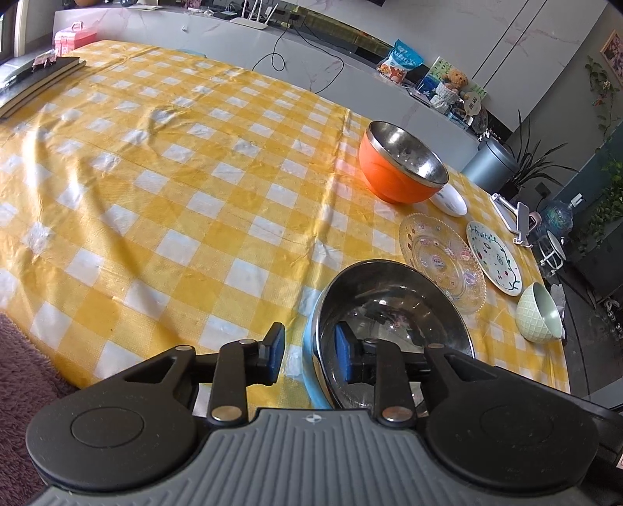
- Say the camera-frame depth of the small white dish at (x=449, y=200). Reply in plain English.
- The distance between the camera and the small white dish at (x=449, y=200) comes out to 46.4 centimeters.
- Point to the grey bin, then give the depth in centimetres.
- (x=495, y=171), 130.8 centimeters
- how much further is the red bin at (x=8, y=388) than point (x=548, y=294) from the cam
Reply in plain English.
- I can't spot any red bin.
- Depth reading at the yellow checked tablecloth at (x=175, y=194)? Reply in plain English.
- The z-distance from the camera to the yellow checked tablecloth at (x=175, y=194) is 24.6 centimeters.
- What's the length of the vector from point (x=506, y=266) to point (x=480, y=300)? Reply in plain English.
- The Euclidean distance from point (x=506, y=266) to point (x=480, y=300) measures 16.6 centimeters.
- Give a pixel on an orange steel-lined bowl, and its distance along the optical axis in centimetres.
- (x=393, y=182), 32.7 centimeters
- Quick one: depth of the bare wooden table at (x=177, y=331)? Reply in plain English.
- This image doesn't seem to have a bare wooden table in it.
